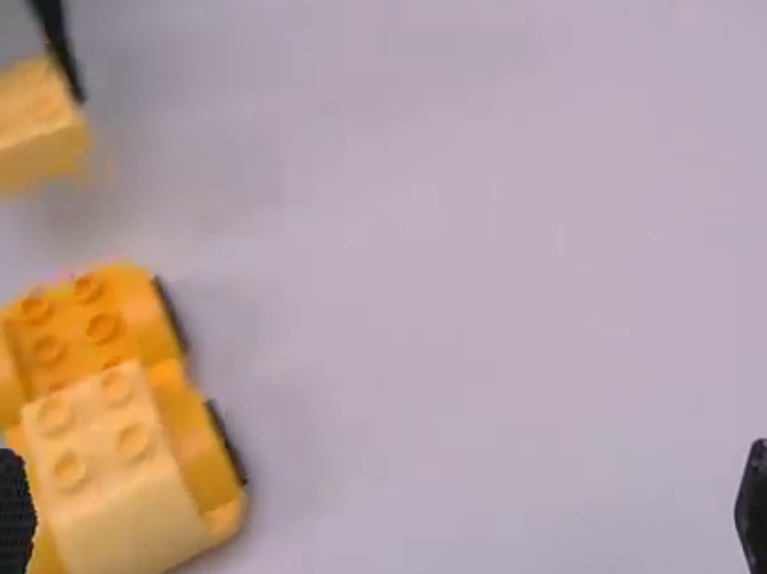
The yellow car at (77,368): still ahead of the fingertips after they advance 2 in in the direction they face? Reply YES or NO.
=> YES.
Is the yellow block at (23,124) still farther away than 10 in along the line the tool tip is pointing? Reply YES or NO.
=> NO.
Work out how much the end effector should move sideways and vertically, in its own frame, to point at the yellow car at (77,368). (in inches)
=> left by 3.5 / down by 2.3
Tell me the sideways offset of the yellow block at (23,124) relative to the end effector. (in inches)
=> left by 4.0
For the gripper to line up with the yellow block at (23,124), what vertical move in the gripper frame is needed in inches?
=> up by 0.2
